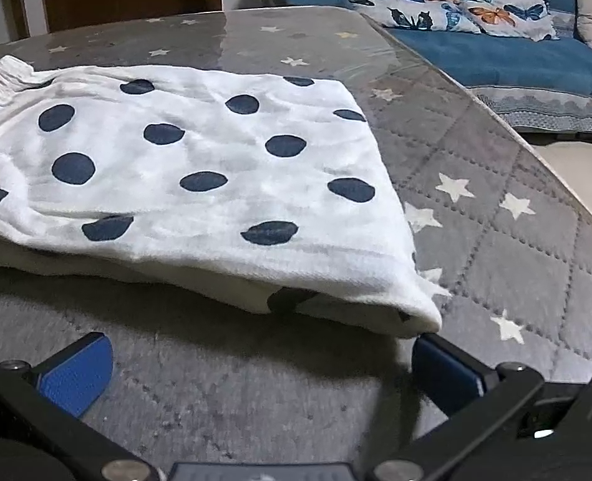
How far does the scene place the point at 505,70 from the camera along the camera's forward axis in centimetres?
149.1

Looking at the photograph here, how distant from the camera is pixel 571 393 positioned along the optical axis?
0.266ft

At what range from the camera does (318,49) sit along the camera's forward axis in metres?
0.43

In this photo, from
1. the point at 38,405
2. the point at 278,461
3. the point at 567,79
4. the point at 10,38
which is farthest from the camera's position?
the point at 10,38

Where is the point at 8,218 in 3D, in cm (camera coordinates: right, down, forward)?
(-11.8, -0.8, 16.4)

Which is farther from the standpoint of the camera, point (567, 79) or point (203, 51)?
point (567, 79)

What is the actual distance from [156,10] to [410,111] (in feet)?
7.35

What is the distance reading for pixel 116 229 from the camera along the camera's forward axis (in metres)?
0.16

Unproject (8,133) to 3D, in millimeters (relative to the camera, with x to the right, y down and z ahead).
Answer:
(-157, -58, 213)

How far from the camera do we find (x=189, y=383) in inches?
5.95

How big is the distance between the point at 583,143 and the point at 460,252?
2026 millimetres

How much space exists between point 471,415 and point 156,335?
125 millimetres

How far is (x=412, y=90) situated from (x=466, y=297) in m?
0.23

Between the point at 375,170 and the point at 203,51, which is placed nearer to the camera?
the point at 375,170

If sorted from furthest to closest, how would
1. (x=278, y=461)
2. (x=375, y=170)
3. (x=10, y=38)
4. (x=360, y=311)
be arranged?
(x=10, y=38) > (x=375, y=170) > (x=360, y=311) > (x=278, y=461)

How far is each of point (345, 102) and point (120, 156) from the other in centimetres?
14.2

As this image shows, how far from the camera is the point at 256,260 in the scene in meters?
0.15

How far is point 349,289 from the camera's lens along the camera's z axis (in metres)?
0.14

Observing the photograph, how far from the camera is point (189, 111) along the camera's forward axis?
0.24m

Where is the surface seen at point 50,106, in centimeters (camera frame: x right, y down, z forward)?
(-13.8, -7.5, 22.6)

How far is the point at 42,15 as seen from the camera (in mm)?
1833

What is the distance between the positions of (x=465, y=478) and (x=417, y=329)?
0.335 ft
